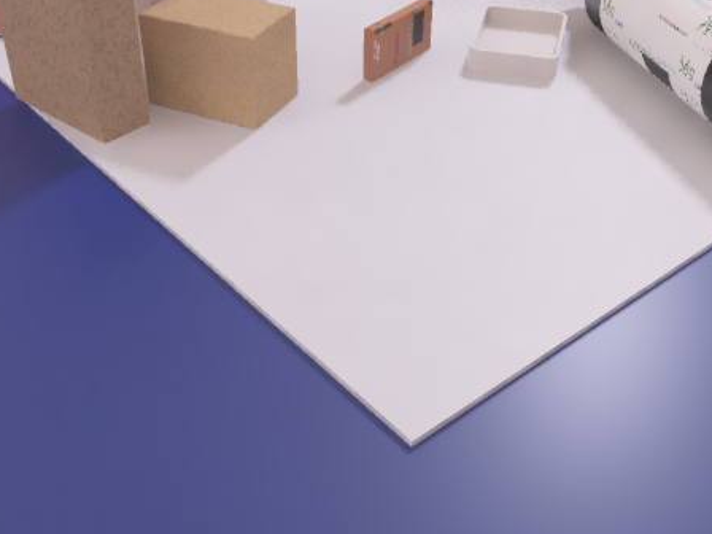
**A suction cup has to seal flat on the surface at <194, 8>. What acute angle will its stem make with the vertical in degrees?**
0

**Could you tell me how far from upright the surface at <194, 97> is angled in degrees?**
0

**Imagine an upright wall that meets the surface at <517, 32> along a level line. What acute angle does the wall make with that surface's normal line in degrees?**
2

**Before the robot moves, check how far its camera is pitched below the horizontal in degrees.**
38

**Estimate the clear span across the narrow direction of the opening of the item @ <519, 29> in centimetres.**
4.8

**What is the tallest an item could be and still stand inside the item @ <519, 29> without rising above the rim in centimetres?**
1.1

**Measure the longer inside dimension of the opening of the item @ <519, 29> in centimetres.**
6.8

